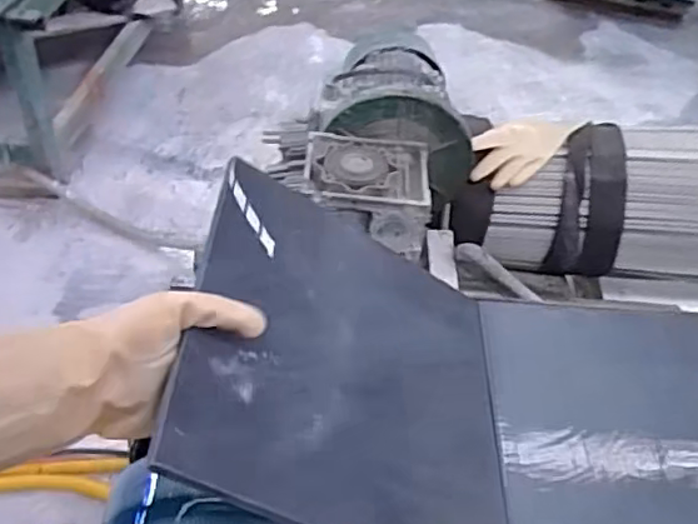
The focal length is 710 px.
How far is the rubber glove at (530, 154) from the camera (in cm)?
110.9
